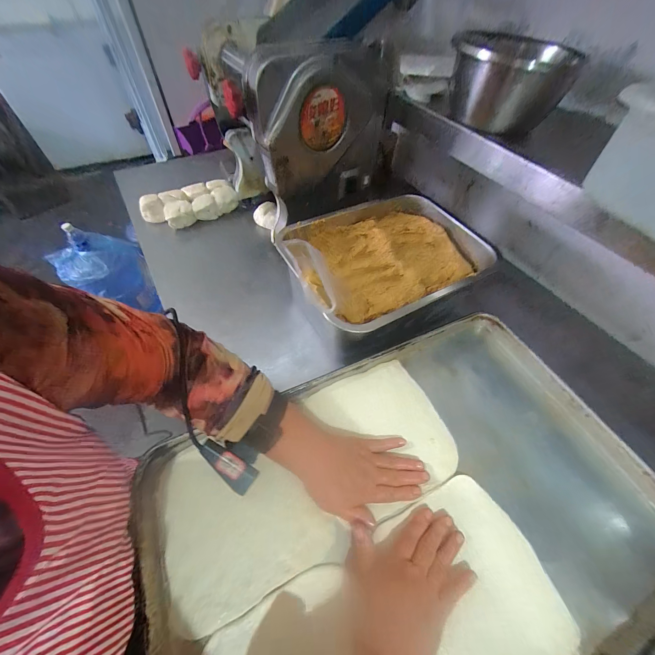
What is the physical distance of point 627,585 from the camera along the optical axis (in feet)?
1.04

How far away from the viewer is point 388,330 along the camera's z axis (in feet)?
1.56

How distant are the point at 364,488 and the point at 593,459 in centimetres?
32.0

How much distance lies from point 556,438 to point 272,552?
0.41 meters

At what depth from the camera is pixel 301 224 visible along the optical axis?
51.9 centimetres

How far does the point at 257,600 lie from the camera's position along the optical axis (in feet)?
0.97

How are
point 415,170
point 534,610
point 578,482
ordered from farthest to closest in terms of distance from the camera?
point 415,170
point 578,482
point 534,610

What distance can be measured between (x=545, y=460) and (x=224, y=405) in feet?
1.41

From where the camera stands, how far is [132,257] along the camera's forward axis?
129.4 cm

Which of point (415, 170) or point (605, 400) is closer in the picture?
point (605, 400)

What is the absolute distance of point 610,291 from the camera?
60.3 centimetres

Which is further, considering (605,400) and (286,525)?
(605,400)

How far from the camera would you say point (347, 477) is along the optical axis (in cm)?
33.6

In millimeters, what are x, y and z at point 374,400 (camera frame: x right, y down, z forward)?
(72, 112, 431)

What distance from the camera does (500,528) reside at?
0.34m

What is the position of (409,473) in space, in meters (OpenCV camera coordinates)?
(0.107, 0.189, 0.365)

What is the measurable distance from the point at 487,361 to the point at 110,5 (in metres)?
1.70

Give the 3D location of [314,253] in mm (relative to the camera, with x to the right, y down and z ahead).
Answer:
(-16, -96, 362)

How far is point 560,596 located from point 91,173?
2801 mm

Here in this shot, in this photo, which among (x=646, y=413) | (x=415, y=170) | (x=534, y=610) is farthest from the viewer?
(x=415, y=170)

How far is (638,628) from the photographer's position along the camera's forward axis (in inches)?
11.48

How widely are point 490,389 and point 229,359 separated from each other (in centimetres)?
39.8
